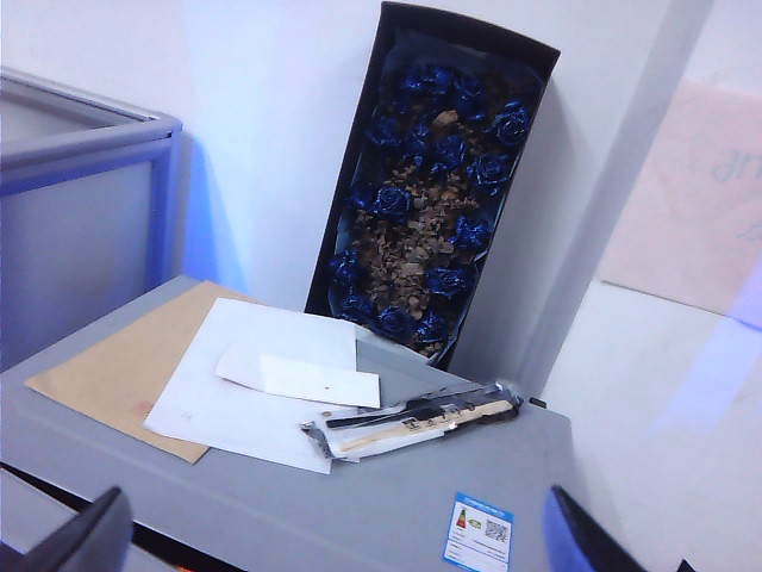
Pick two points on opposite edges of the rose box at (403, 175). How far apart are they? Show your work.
Physical span ≈ 21.1 cm
Edge pixels: (344, 155), (502, 209)
Span in the image = √((502 − 344)² + (209 − 155)²) = 167 px
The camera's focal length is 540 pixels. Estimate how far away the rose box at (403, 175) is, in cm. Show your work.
Depth = focal length × physical span / span in the image = 540 × 21.1 / 167 = 68.2 cm
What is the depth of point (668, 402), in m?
0.632
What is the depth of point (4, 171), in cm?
54.3
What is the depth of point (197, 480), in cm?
36.5
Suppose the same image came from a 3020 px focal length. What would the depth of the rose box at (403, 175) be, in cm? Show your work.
Depth = focal length × physical span / span in the image = 3020 × 21.1 / 167 = 381.6 cm
